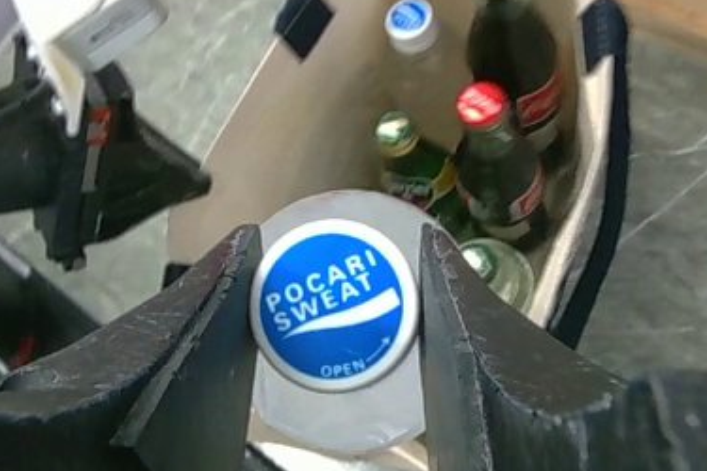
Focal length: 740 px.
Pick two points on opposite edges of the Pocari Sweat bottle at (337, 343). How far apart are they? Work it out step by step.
Physical size ~ 5.0 cm
Opposite edges: (331, 450), (348, 191)
Apparent size = sqrt((348 - 331)**2 + (450 - 191)**2) = 260 px
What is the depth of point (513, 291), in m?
0.466
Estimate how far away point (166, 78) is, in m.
0.775
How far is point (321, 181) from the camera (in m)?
0.542
